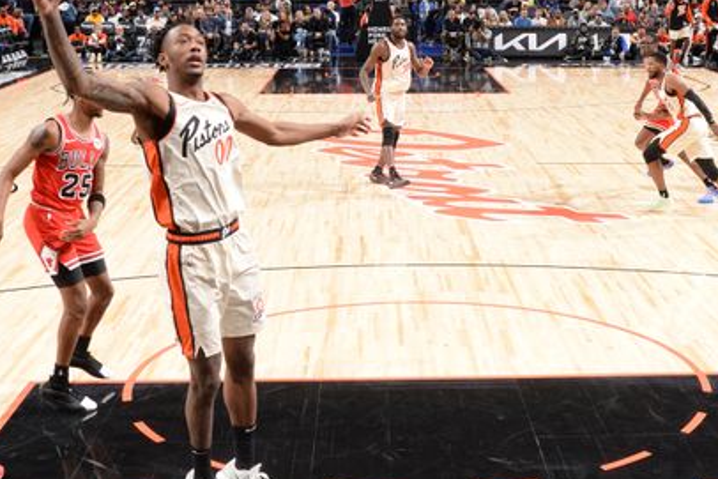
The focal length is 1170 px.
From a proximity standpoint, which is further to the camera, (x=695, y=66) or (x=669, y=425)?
(x=695, y=66)

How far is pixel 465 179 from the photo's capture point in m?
12.0

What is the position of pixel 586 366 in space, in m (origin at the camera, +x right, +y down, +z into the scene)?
(1.26, 0.71, 6.48)

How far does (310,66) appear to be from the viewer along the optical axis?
23.0 m

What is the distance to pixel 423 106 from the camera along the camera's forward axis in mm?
17366

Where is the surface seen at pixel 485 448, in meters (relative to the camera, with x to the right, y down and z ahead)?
(0.59, 0.96, 5.44)

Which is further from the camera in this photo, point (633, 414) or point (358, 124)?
point (633, 414)

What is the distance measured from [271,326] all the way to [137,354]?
0.89m

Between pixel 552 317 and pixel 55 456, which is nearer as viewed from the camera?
pixel 55 456

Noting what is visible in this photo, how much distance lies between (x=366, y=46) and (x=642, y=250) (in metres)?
15.6

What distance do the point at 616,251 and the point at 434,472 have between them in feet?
13.8

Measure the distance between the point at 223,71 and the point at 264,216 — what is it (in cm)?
1245

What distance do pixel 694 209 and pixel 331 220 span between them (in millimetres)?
3274

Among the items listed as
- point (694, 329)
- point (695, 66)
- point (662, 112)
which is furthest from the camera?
point (695, 66)

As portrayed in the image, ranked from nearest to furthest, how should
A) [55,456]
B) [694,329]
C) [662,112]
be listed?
[55,456] < [694,329] < [662,112]

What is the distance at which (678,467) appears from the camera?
5177mm

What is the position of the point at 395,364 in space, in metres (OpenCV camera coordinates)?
(0.20, 0.70, 6.57)

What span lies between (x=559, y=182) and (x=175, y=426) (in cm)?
677

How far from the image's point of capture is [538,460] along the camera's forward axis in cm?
530

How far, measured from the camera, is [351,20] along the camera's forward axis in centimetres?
2486

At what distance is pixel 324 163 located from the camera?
42.7ft

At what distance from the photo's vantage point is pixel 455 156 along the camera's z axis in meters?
13.3

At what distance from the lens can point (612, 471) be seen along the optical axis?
5.17m
